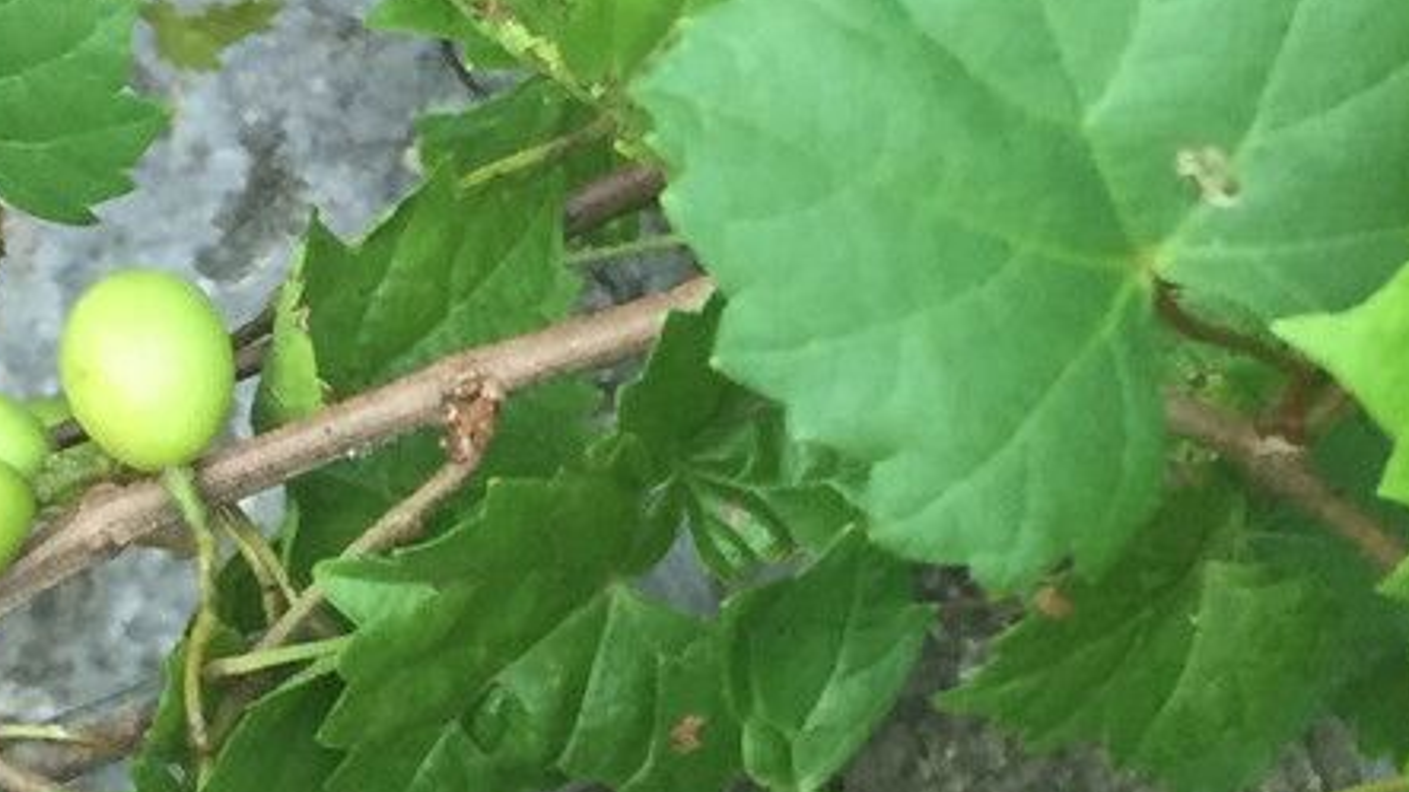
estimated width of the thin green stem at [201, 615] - 0.2 cm
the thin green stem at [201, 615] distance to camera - 29.0 cm
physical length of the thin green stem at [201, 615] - 2.5 cm
